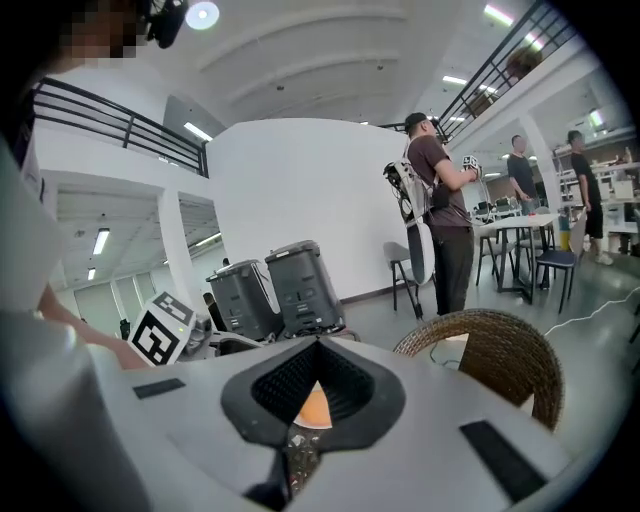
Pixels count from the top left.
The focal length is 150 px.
<question>What is the distance between the camera and the point at (344, 246)?</question>
<answer>That's 7ft.</answer>
<question>Ranking the point at (296, 156) and the point at (241, 303) by distance from the camera, which comes out farther?</question>
<answer>The point at (296, 156).</answer>
<question>Quick one: the point at (452, 236) or the point at (371, 260), which is farther out from the camera?</question>
<answer>The point at (371, 260) is further.</answer>
<question>How far into the scene is the point at (346, 263), counting from the camera?</question>
<answer>About 7ft.</answer>
<question>How far does the point at (251, 212) lie from the point of view of this shot?</question>
<answer>Close to 7ft.</answer>
